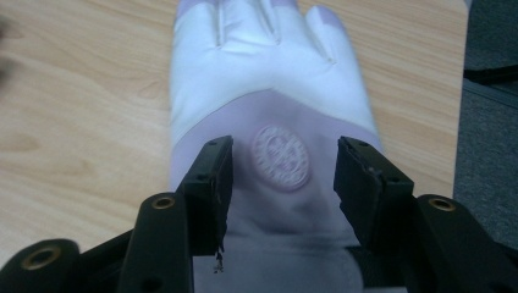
Prompt: Exceeds 0.041 meters in width: the round emblem?
Response: No

Prompt: For this image, determine the depth of the round emblem. (Unit: m) Roughly is fine.
Response: Around 0.10 meters

